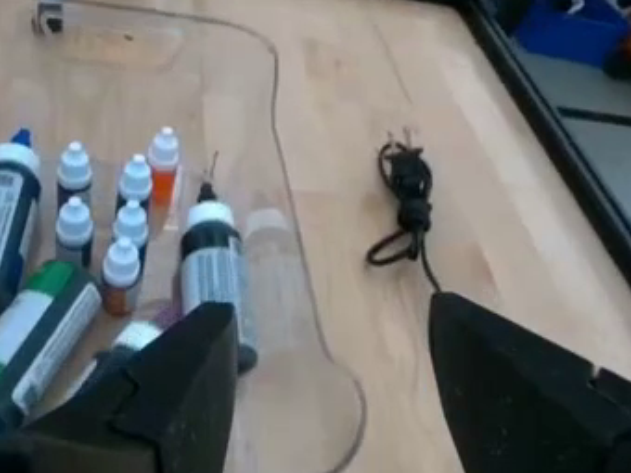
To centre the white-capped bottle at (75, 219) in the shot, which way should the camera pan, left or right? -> left
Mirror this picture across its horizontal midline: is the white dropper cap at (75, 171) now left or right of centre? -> left
